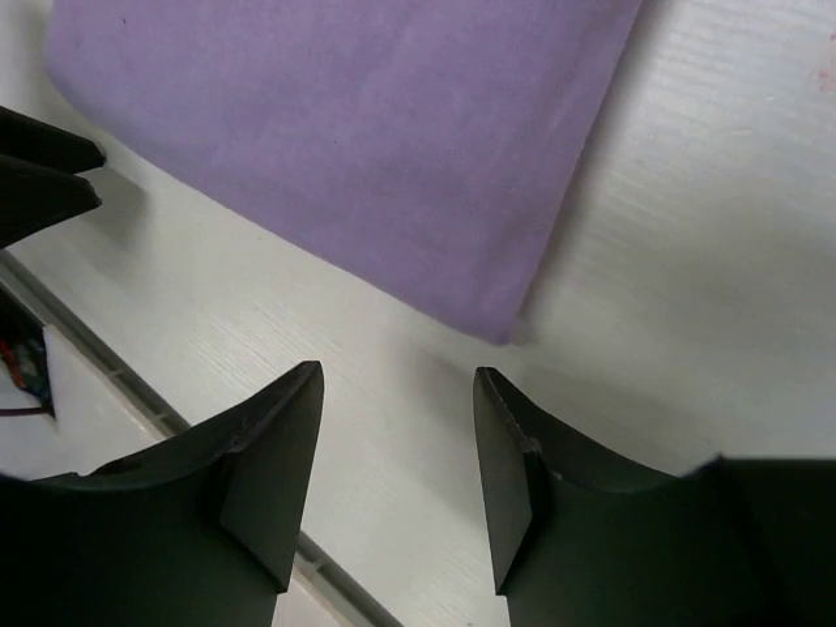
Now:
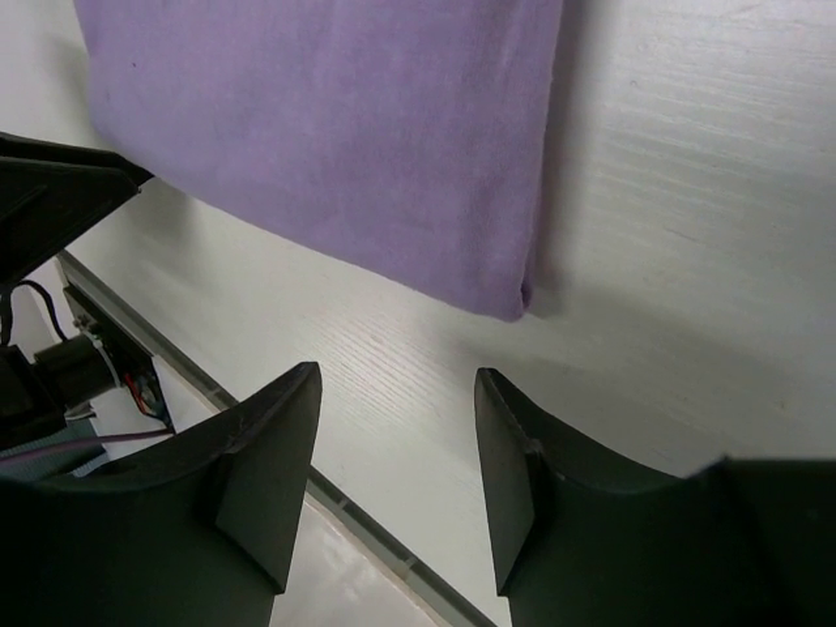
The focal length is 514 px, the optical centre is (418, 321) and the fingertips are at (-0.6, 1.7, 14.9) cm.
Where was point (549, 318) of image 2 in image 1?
[522, 346]
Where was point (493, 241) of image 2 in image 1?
[501, 273]
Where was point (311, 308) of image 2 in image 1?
[267, 302]
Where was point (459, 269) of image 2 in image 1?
[462, 293]
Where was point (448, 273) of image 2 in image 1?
[450, 295]
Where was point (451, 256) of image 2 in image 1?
[457, 280]
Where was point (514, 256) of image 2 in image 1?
[515, 289]
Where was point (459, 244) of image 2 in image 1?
[469, 271]
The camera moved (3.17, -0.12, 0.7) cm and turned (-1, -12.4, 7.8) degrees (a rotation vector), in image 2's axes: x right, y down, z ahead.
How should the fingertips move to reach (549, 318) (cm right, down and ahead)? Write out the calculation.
In image 1: (522, 346)
Lens distortion: small
With the camera's turn undone = (522, 346) rotated by (1, 12.4, -7.8) degrees = (647, 315)
Disparity in x = 647 - 549 = 98 px
Pixels from centre = 647 - 418 = 229 px
Depth = (focal length × move right - pixels from centre × move ahead) / disparity = (514 × 3.17 - 229 × 0.7) / 98 = (1629.38 - 160.3) / 98 = 1469.08 / 98 = 15.0 cm
Right of the camera = (x - centre x) × depth / focal length = (549 - 418) × 15.0 / 514 = 3.8 cm
Down from the camera = (y - centre y) × depth / focal length = (318 - 321) × 15.0 / 514 = -0.1 cm
Offset = (right, down, depth) - fingertips = (3.8, -0.1, 15.0) - (-0.6, 1.7, 14.9) = (4.4, -1.8, 0.1) cm
Would the fingertips close on that exact spot? maybe
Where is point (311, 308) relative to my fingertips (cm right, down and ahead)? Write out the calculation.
In image 1: (267, 302)
Lens distortion: small
With the camera's turn undone = (267, 302) rotated by (1, 12.4, -7.8) degrees = (380, 306)
Disparity in x = 380 - 311 = 69 px
Pixels from centre = 380 - 418 = -38 px
Depth = (focal length × move right - pixels from centre × move ahead) / disparity = (514 × 3.17 - (-38) × 0.7) / 69 = (1629.38 - (-26.6)) / 69 = 1655.98 / 69 = 24.0 cm
Right of the camera = (x - centre x) × depth / focal length = (311 - 418) × 24.0 / 514 = -5.0 cm
Down from the camera = (y - centre y) × depth / focal length = (308 - 321) × 24.0 / 514 = -0.6 cm
Offset = (right, down, depth) - fingertips = (-5.0, -0.6, 24.0) - (-0.6, 1.7, 14.9) = (-4.4, -2.3, 9.1) cm
Would the fingertips close on that exact spot? no
